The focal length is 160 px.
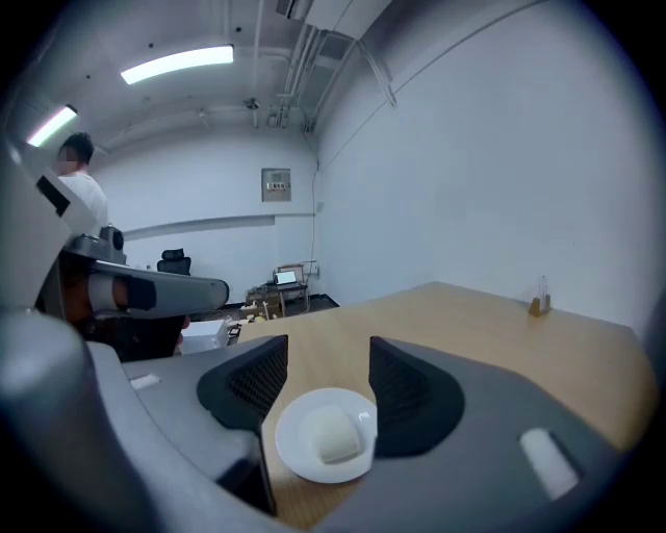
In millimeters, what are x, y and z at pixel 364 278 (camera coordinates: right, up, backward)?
(319, -148, -1482)

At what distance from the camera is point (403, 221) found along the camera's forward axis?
982 mm

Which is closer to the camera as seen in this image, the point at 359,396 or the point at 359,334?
the point at 359,396

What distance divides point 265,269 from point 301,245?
0.648 meters

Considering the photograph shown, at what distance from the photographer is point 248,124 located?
175.3 cm

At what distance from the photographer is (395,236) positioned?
3.496 feet

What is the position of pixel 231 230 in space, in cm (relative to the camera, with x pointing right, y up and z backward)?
(-142.3, 46.2, -201.7)

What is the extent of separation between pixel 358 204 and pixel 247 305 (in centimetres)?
183.8

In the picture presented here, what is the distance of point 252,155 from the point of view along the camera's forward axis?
1886 mm

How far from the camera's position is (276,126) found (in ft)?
6.217

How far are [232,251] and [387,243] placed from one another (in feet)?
6.763

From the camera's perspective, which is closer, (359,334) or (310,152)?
(359,334)

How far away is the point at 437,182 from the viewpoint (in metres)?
0.703

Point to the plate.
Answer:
(296, 443)

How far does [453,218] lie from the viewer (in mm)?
667

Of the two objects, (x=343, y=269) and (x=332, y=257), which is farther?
(x=332, y=257)

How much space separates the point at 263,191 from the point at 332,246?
1265 mm

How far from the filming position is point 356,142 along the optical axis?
1280 millimetres
